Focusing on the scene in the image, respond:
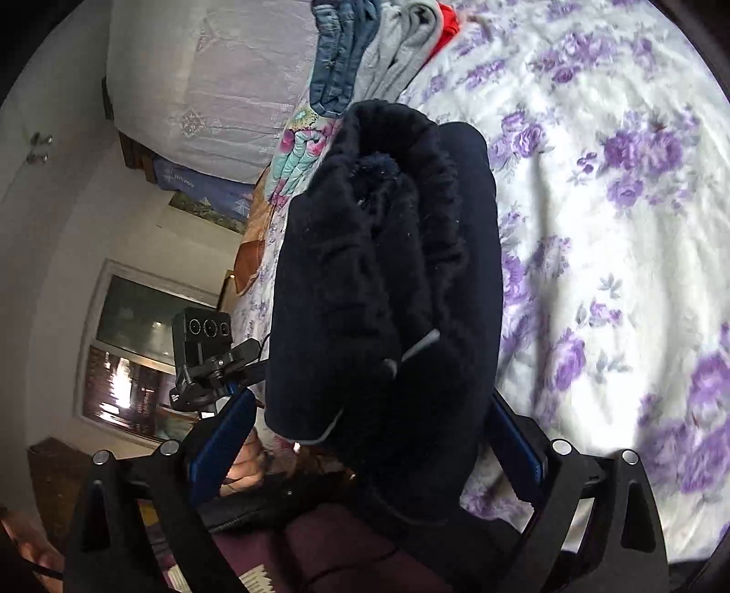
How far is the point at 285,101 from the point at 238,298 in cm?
85.4

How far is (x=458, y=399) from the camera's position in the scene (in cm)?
8.4

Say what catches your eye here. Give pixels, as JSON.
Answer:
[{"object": "pants", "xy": [388, 274]}]

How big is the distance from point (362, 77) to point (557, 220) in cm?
34.2

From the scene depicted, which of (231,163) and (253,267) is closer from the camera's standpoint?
(253,267)

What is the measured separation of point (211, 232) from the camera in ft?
5.725

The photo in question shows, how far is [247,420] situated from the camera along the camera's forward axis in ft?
0.333

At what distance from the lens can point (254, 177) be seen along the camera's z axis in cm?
122.1

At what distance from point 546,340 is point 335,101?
40.7cm

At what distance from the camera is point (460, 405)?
3.32 inches

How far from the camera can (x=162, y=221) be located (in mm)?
1551

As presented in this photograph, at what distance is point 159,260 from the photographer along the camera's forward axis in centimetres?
155.3

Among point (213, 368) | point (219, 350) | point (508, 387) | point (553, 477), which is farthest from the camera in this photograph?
point (219, 350)

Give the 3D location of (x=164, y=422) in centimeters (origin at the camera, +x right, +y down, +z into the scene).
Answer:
(-158.0, 87.7, 164.6)

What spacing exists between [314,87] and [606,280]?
411 millimetres

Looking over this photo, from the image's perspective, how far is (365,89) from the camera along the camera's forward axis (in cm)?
29.3

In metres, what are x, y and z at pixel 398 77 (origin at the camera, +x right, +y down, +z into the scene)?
(0.042, -0.303, 0.270)

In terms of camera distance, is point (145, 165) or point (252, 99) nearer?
point (252, 99)
